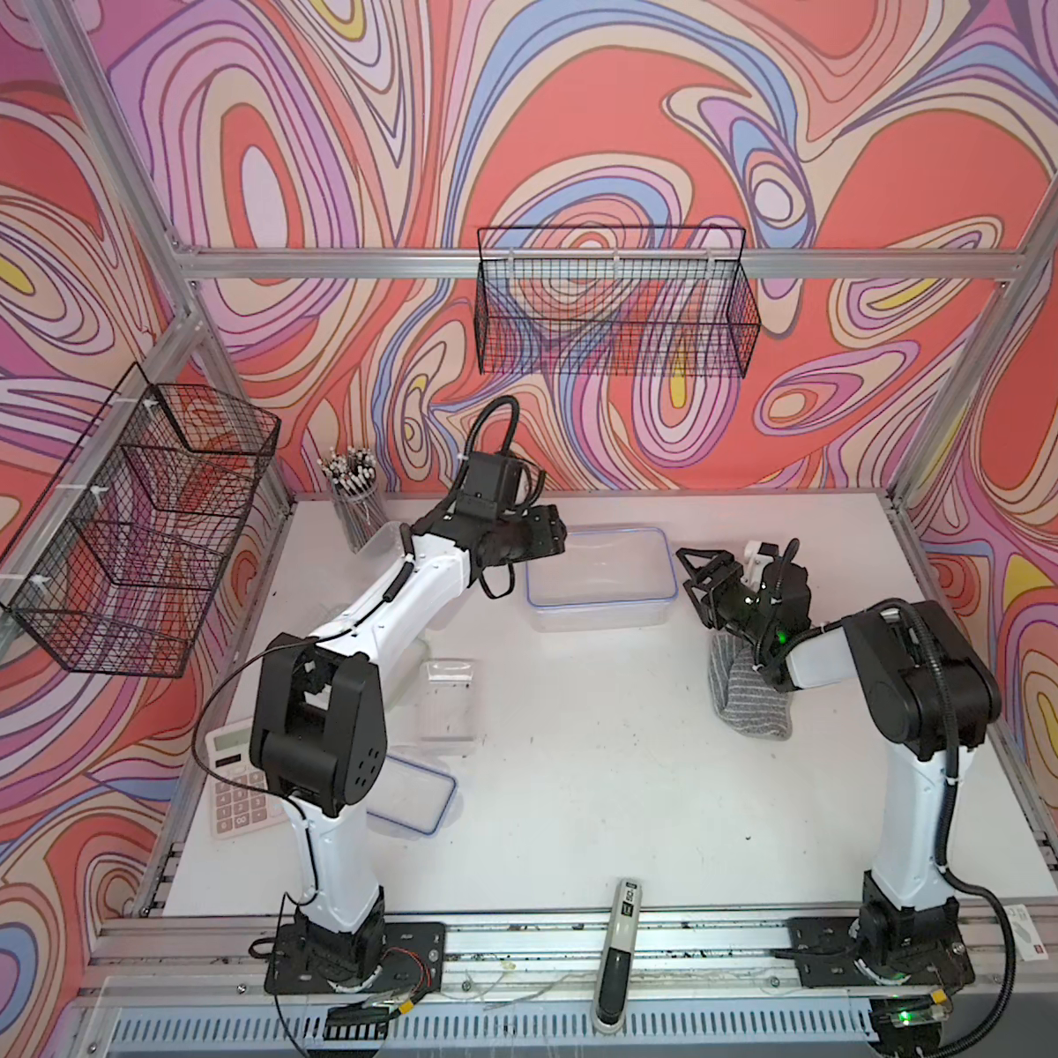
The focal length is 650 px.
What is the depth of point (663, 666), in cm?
98.9
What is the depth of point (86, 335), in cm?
75.8
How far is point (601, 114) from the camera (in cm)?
80.1
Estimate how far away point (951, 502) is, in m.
1.112
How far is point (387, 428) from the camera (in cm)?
115.3
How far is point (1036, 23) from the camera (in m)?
0.727
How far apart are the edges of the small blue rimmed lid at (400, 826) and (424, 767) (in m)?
0.079
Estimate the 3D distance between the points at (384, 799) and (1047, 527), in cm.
97.0
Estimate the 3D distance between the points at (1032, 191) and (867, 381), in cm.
32.2
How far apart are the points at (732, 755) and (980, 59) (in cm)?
90.8
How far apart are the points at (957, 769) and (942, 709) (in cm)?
9.3
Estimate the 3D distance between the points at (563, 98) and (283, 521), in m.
0.860
